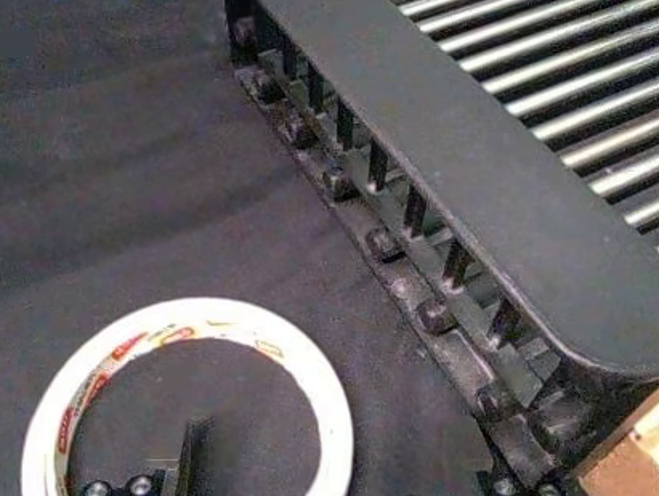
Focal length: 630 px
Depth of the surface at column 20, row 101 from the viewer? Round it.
0.27 meters

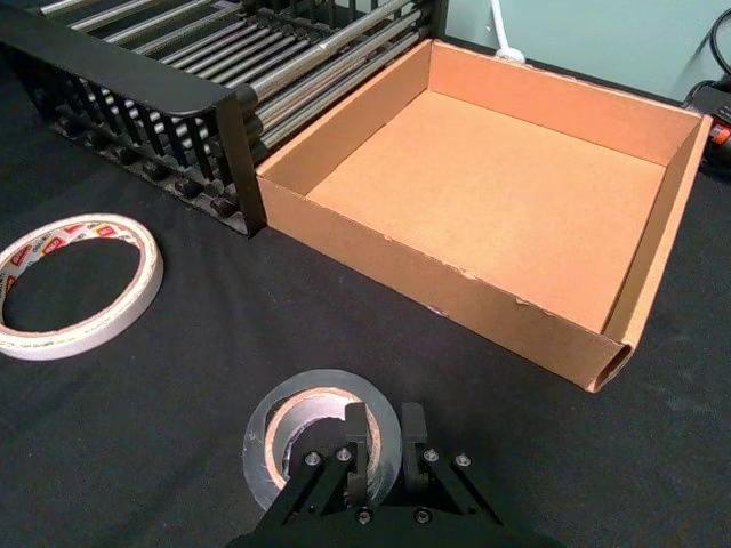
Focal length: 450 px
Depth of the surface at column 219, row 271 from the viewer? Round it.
0.25 meters

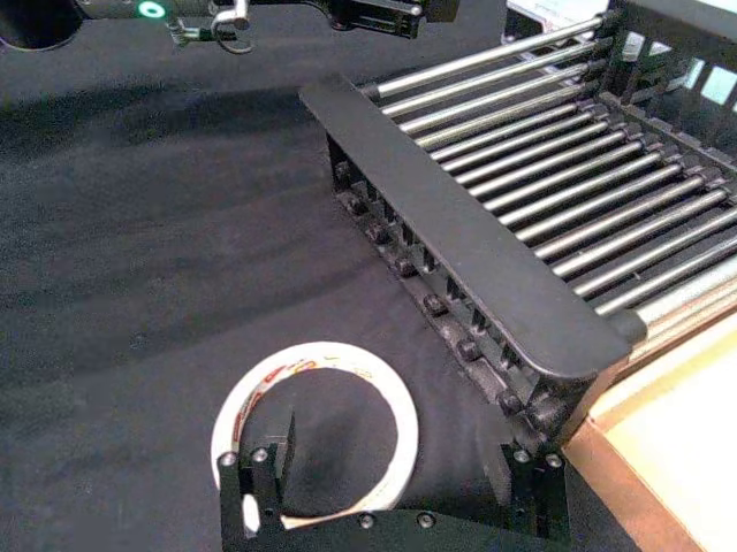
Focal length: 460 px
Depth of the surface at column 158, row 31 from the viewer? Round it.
0.57 meters

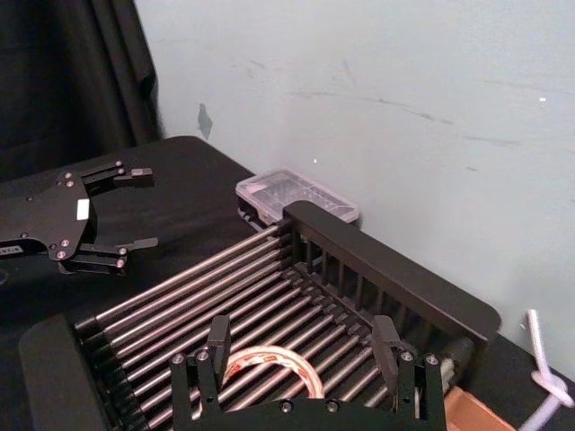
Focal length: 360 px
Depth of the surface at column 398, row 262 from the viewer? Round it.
0.29 meters

